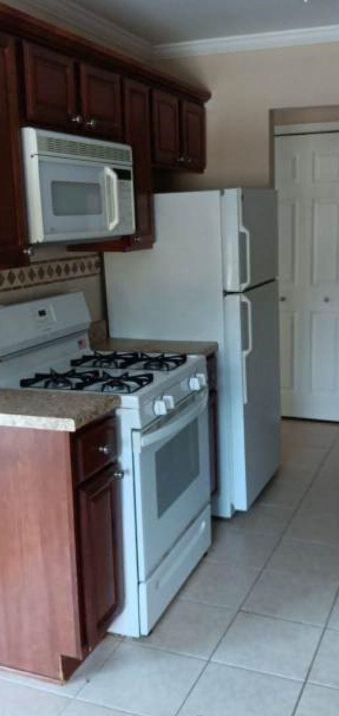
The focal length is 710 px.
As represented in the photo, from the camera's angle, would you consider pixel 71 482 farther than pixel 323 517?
No

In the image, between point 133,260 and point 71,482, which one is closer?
point 71,482

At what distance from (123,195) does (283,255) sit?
7.24ft

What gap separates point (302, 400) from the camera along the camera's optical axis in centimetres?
505

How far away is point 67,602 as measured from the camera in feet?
7.41

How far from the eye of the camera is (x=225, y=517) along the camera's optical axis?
3494 mm

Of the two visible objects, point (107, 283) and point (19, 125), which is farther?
point (107, 283)

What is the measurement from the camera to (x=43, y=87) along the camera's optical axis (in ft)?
8.04

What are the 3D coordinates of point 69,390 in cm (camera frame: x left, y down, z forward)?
(36, 11, 254)

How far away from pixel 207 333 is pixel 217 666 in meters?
1.48

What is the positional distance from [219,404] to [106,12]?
1.86 meters

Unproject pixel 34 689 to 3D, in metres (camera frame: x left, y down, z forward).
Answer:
(0.44, 1.07, 2.32)

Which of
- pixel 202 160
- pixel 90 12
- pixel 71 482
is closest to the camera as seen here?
pixel 71 482

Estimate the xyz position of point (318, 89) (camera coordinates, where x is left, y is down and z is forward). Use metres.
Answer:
(-0.77, -1.39, 3.66)

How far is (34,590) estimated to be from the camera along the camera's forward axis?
230cm

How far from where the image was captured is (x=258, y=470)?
360cm

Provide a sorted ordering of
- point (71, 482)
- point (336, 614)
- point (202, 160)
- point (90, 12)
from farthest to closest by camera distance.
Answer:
point (202, 160) > point (90, 12) > point (336, 614) > point (71, 482)

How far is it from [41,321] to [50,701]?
53.5 inches

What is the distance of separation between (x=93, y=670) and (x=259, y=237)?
2034 millimetres

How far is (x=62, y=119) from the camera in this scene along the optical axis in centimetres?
256

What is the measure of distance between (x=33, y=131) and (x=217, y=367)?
141 centimetres

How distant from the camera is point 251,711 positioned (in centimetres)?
217

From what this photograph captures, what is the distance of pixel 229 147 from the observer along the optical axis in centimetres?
387
